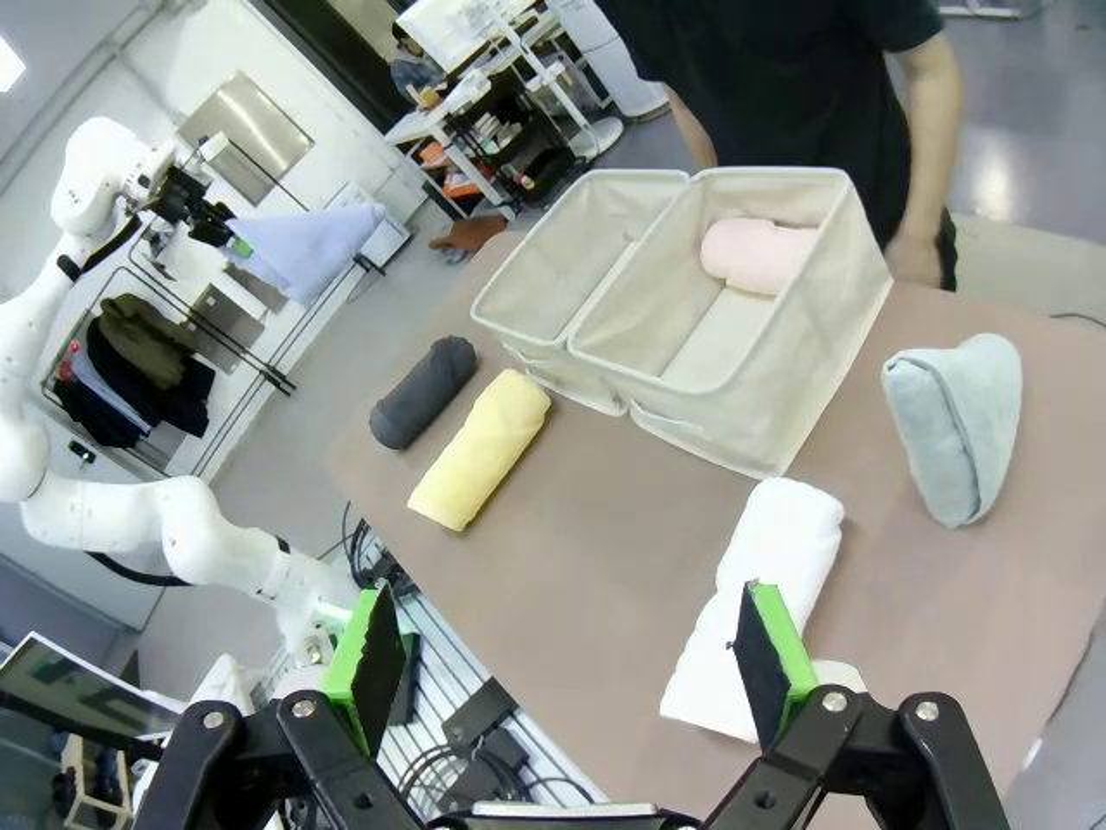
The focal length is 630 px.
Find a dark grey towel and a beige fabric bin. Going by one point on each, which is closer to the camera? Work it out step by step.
Dark grey towel: at (401, 415), depth ≈ 96.2 cm
Beige fabric bin: at (685, 363), depth ≈ 72.6 cm
Depths: 72.6 < 96.2
Answer: beige fabric bin
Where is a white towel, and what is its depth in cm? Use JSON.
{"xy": [785, 543], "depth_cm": 46.3}
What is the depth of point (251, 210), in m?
3.700
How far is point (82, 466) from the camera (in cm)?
337.1
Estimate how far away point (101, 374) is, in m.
3.181
